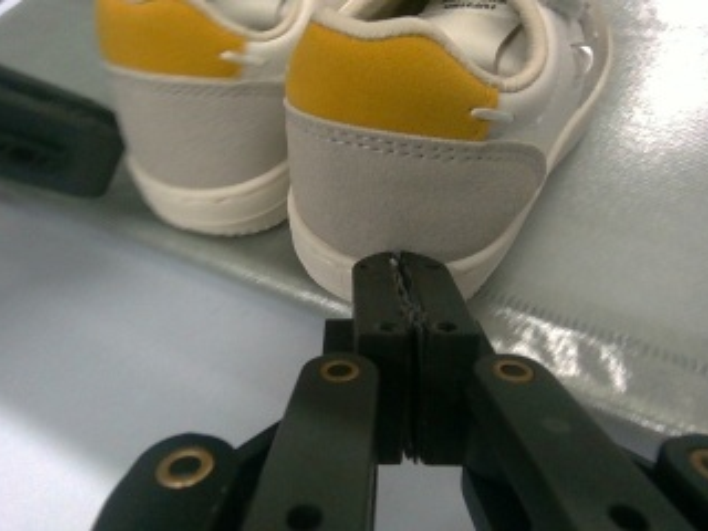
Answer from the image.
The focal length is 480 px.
In this photo, does the point at column 401, row 377 lie less than 4 inches from the point the shot was taken from? Yep
Compute the norm of the vector from the point at column 36, row 65 to the point at column 271, row 244. [inches] Leave out the unit. 6.8
Could you check if the point at column 642, row 344 is closer to the camera than 3 inches? Nope
How far is the point at column 401, row 377 to the point at column 642, row 344 (inches)? Leave out the unit. 3.5
How far is the point at column 638, row 299 from me, looking through this camera (inches)? Leave out the unit. 5.4
Please report the distance between the lens and the point at column 271, row 244. [inches] Leave out the unit. 6.3
Which is the more faraway one, the point at column 253, row 138 or the point at column 36, row 65? point at column 36, row 65
